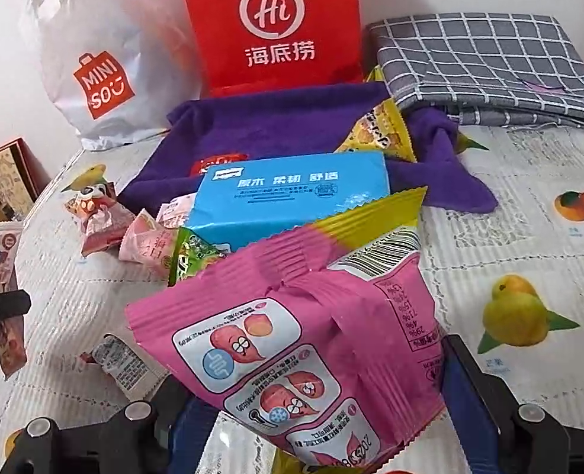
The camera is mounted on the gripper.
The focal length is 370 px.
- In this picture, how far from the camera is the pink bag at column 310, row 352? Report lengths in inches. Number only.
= 3.5
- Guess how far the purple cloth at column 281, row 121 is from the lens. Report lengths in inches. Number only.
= 18.9
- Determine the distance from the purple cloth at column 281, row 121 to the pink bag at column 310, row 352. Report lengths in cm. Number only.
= 43.3
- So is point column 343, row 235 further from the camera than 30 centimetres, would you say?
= No
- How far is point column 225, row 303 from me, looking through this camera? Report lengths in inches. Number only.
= 3.7
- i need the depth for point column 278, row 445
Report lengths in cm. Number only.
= 9.1
